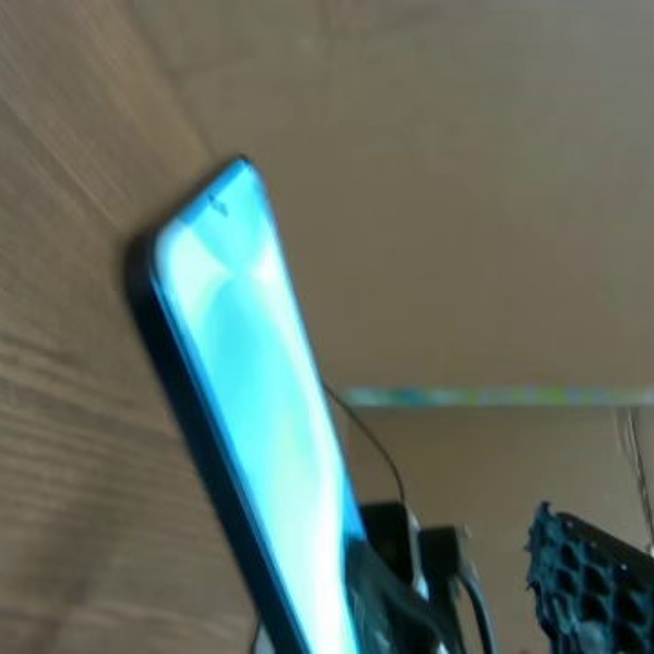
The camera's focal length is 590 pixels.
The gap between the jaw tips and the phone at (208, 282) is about 0.044 m.
